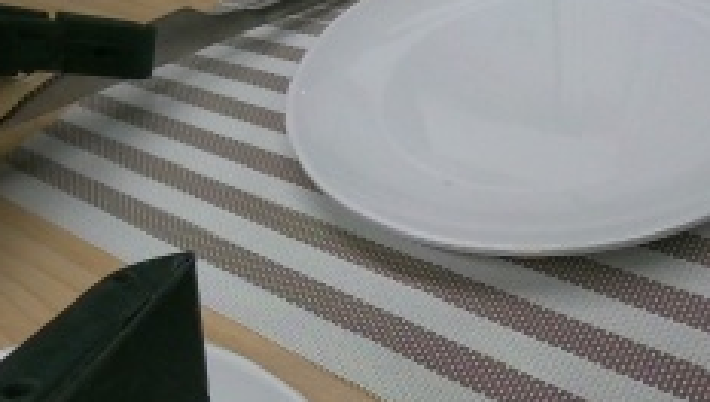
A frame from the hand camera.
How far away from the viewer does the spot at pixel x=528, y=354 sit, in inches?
7.2 in
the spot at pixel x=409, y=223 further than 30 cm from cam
no
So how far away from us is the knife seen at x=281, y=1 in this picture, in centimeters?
35.0 cm
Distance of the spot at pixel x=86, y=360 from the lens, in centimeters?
6.8 cm
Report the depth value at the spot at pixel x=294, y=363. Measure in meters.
0.201 m
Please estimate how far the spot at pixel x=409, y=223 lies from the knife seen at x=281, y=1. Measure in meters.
0.188 m
